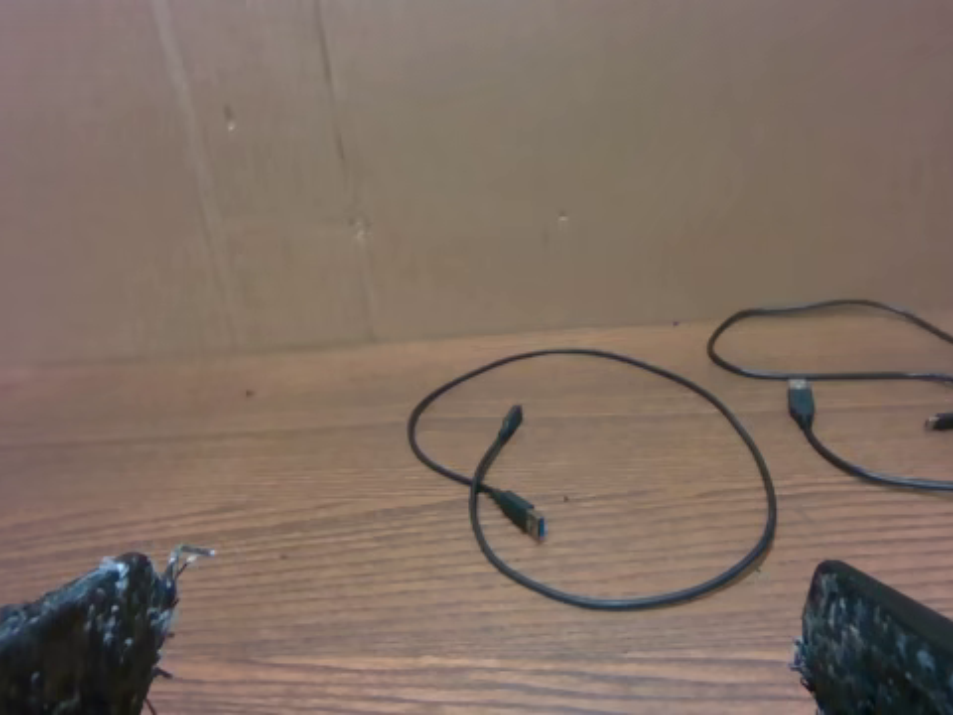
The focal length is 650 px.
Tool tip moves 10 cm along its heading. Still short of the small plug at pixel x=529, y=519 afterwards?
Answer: Yes.
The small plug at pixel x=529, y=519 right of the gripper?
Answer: Yes.
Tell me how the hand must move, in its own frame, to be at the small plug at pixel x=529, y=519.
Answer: Right 1.8 cm, down 17.2 cm, forward 23.1 cm.
